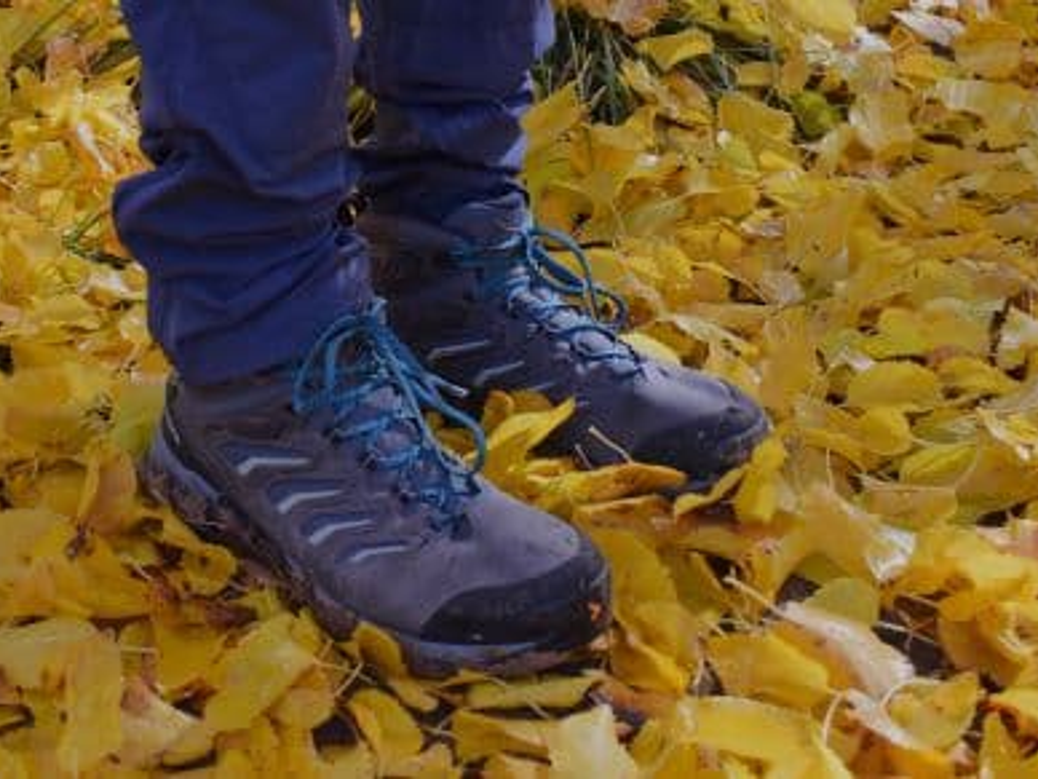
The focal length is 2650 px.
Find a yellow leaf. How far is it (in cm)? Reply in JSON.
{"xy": [533, 694], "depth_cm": 138.0}
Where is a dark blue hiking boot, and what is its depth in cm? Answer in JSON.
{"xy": [378, 509], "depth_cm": 141.7}
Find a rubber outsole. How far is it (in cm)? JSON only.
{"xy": [333, 611], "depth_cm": 140.5}
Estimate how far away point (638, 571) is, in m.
1.462
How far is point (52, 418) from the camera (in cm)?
155.1
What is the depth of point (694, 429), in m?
1.528
